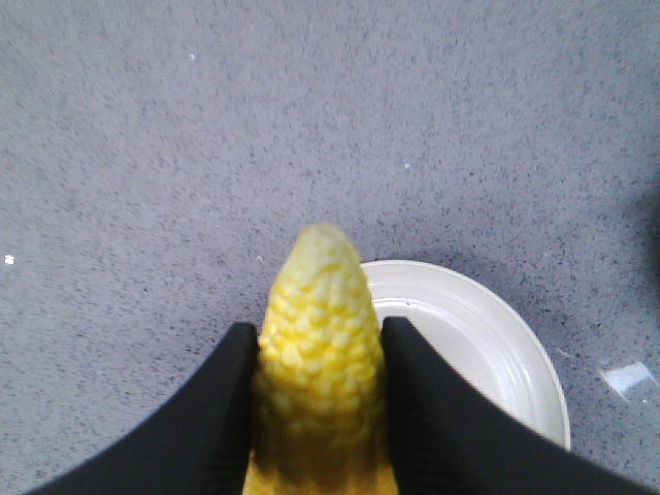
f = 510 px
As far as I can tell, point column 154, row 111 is 44.3 centimeters from the camera.
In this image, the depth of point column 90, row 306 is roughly 39.2 centimeters.
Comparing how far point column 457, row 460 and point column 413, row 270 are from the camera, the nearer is point column 457, row 460.
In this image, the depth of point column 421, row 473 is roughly 6.7 centimeters.
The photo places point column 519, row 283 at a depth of 36.4 centimeters.
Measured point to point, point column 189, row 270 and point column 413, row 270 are 17.0 centimeters apart.
